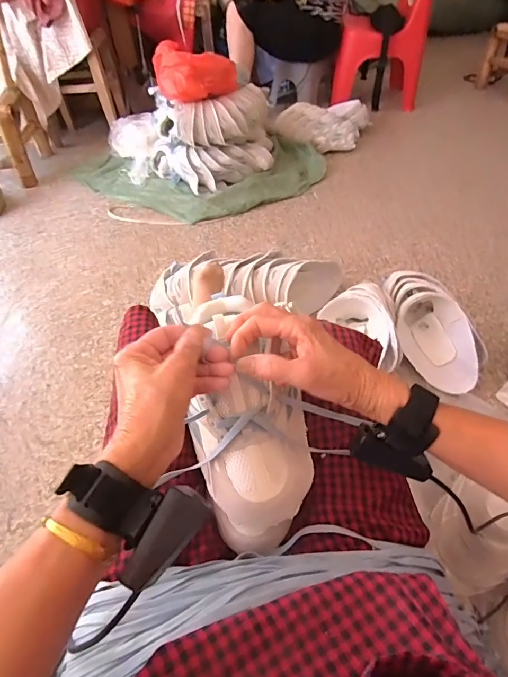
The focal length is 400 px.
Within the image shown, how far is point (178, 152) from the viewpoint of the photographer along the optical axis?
1.42 meters

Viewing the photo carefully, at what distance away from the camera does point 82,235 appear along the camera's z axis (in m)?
1.35

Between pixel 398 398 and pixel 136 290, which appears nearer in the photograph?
pixel 398 398

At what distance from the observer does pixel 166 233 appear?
1345 millimetres

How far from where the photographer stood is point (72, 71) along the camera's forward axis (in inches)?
60.45

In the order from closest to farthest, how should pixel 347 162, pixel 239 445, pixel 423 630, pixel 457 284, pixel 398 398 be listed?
1. pixel 423 630
2. pixel 398 398
3. pixel 239 445
4. pixel 457 284
5. pixel 347 162

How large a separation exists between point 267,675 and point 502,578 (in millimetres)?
584

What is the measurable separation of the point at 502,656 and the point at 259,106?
1.58 m

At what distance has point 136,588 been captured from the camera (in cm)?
27.4

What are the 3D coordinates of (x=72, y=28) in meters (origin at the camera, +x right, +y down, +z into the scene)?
(-0.649, -1.107, 1.418)

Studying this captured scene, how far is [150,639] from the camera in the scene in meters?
0.32

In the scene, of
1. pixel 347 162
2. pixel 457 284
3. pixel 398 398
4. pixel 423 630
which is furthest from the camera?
pixel 347 162

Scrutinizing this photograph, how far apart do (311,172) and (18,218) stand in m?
1.09

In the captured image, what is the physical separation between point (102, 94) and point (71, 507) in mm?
1787

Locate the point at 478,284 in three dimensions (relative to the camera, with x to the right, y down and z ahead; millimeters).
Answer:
(632, -152, 1127)

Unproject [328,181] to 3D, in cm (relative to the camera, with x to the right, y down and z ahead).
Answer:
(28.0, -59.4, 150.4)

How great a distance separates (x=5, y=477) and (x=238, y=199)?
1084 millimetres

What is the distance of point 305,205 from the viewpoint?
4.659 ft

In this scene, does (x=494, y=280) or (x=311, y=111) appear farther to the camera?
(x=311, y=111)

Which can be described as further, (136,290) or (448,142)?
(448,142)

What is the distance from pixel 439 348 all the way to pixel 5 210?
1.55 metres

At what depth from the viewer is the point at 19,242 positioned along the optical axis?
1349 millimetres

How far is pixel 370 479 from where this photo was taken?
0.42m
